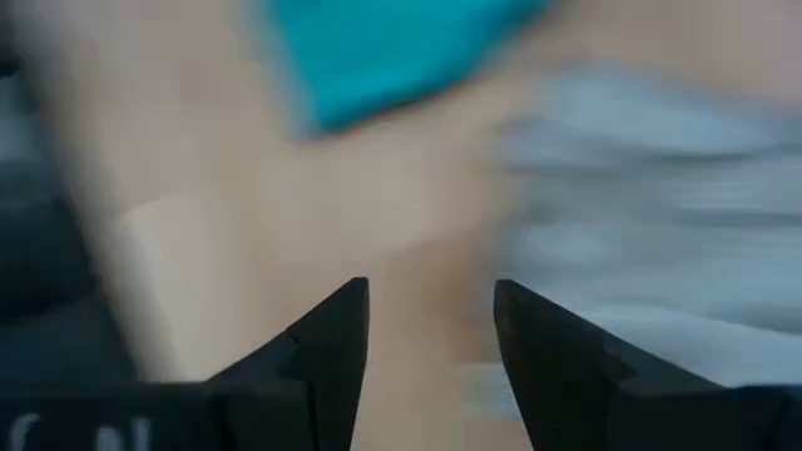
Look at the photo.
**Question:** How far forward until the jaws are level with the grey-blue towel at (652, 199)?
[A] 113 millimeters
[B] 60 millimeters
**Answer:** [A]

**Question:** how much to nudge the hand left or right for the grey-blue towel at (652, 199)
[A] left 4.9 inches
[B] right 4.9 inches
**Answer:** [B]

